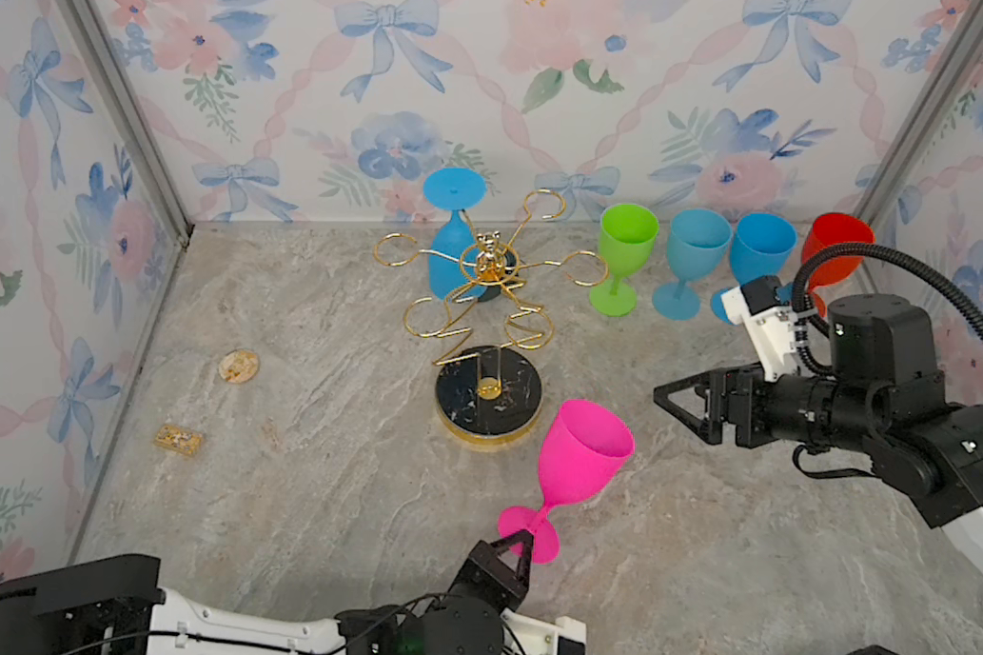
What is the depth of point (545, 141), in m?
1.142
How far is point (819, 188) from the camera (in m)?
1.215
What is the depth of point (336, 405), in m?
1.015
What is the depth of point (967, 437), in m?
0.485
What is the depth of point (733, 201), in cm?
123.8
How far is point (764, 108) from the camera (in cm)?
109.8
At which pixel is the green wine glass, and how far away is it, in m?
(628, 234), 1.006 m
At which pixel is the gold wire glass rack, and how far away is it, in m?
(481, 329), 1.099 m
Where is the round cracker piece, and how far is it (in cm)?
(237, 367), 104.5 cm
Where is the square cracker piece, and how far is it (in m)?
(188, 443), 0.959 m
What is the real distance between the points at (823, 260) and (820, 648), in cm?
50.9
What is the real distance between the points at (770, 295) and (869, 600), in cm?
47.5
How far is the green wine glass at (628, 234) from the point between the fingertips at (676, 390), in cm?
35.4
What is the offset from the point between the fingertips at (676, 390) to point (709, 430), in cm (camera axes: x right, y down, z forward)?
0.4, 2.3, -9.0
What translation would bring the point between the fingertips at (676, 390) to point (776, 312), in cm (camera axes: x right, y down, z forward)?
6.5, -7.9, -8.2
